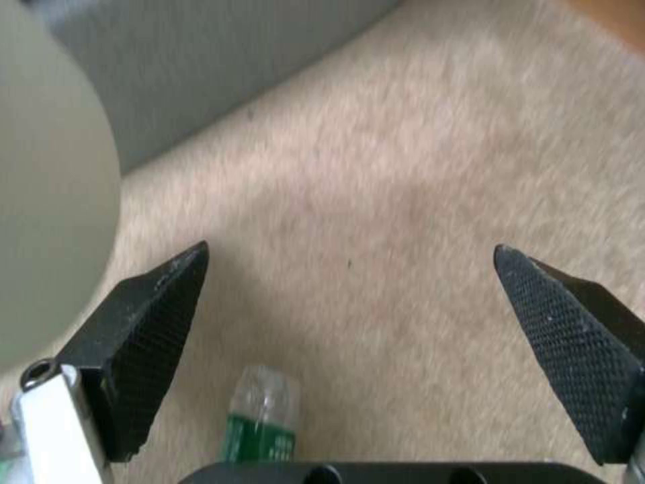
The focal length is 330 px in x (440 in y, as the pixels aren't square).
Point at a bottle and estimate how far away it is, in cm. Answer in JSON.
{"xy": [261, 419], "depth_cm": 24.4}
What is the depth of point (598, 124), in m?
0.36
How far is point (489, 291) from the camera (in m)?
0.30
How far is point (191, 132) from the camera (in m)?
0.45
